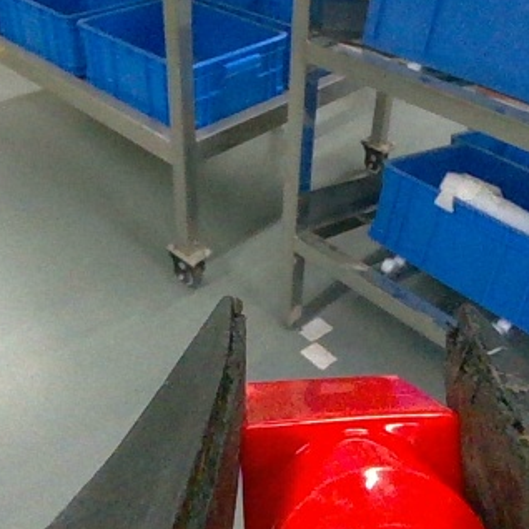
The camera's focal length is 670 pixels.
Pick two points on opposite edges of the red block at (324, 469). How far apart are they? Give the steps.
Real size: about 2.3 cm
Edge pixels: (240, 469), (461, 469)
Apparent size = 461 - 240 = 221 px
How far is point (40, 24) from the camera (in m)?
1.76
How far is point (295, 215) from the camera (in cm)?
133.9
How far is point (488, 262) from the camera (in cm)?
117.9
